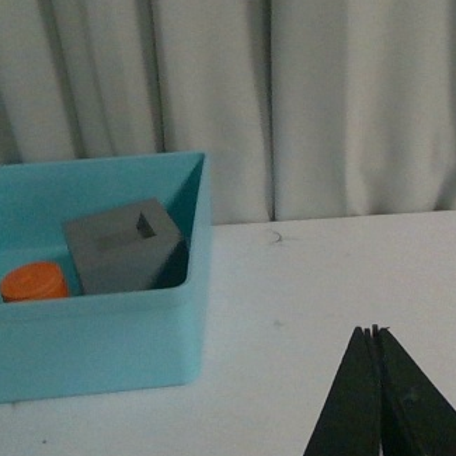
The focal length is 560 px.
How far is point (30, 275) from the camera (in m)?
0.44
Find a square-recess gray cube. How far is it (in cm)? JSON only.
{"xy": [126, 249], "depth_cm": 46.4}
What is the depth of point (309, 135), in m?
0.59
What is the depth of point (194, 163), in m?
0.59
